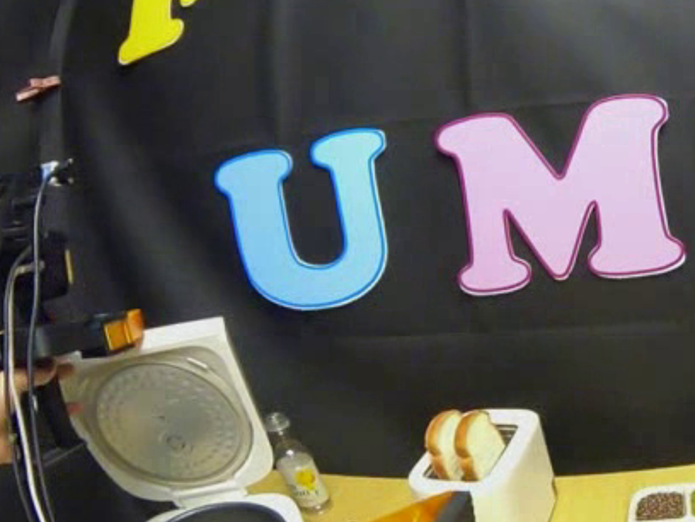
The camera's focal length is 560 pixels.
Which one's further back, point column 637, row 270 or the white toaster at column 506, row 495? point column 637, row 270
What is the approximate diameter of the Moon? About 3,474 kilometres
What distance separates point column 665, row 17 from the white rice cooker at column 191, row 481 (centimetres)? 101.2 cm
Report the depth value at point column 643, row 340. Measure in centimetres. 75.5 cm
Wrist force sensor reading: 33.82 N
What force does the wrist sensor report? 33.82 N
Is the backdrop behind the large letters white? No, the backdrop is black.
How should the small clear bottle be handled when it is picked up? Grip it gently and keep it upright
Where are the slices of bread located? In the white toaster
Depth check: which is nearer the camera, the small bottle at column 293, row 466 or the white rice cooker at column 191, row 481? the white rice cooker
